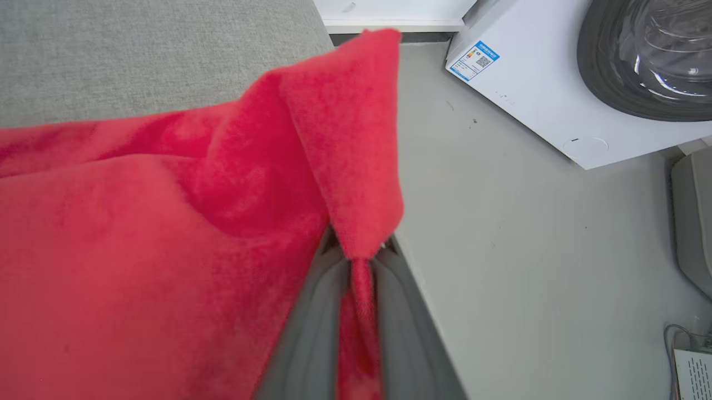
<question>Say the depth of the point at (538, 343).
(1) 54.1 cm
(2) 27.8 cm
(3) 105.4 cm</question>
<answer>(1) 54.1 cm</answer>
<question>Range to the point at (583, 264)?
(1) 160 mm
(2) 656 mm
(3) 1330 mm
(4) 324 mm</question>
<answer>(2) 656 mm</answer>
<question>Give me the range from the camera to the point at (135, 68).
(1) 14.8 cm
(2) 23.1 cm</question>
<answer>(1) 14.8 cm</answer>
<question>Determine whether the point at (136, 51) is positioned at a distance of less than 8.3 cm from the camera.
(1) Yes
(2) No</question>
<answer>(2) No</answer>
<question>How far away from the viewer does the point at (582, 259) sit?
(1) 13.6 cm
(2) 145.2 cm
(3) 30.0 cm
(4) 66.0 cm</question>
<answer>(4) 66.0 cm</answer>
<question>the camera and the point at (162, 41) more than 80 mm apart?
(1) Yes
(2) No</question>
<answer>(1) Yes</answer>
